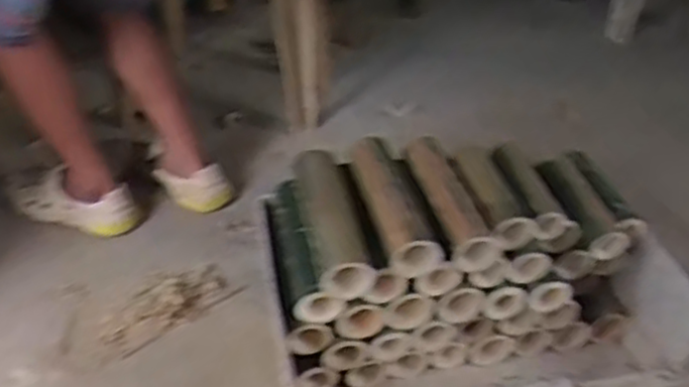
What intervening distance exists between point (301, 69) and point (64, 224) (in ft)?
1.967

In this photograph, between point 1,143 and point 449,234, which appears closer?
point 449,234

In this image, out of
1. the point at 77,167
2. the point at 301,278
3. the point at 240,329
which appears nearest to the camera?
the point at 301,278

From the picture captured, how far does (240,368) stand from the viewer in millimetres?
1113

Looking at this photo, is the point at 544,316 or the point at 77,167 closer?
the point at 544,316

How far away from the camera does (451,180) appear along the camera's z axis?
41.74 inches

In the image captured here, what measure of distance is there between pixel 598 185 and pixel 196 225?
0.745 metres

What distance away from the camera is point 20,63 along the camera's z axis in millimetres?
1258

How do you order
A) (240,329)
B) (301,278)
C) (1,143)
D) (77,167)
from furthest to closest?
(1,143) > (77,167) > (240,329) > (301,278)

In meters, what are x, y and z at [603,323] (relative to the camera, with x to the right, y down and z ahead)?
(0.408, 0.204, 1.191)

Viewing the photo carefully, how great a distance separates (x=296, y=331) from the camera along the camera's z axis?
1.030 m

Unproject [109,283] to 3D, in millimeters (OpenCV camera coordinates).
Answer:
(-405, 156, 1305)

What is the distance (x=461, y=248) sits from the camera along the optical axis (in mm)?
991

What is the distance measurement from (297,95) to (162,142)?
36.0 cm

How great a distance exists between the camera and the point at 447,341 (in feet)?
3.656

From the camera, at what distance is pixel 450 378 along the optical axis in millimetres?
1116

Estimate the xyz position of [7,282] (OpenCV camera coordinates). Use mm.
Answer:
(-561, 149, 1261)

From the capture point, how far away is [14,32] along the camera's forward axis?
1211mm

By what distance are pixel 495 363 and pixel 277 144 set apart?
2.411 feet

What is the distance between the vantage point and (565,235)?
1135mm

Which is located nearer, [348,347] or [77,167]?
[348,347]

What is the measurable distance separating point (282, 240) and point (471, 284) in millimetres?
282

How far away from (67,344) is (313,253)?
46.0cm
